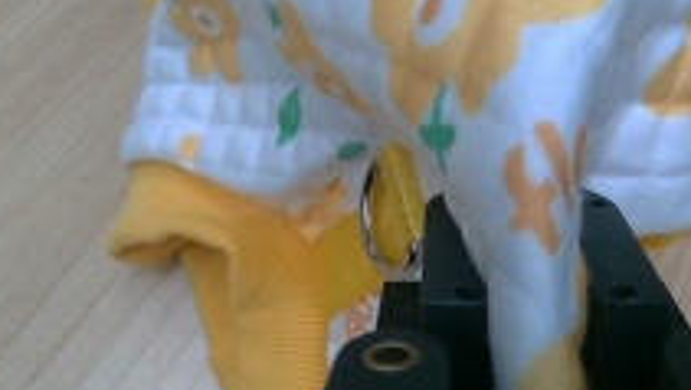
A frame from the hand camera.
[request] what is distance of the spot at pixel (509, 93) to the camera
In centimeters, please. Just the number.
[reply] 7.7
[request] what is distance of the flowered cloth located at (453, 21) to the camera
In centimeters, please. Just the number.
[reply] 8.3
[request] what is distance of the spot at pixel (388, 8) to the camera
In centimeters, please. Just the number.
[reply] 9.1
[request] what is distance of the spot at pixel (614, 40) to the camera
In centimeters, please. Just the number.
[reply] 8.2
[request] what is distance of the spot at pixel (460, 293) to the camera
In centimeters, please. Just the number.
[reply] 8.1
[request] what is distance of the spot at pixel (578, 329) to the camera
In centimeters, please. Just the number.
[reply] 7.7
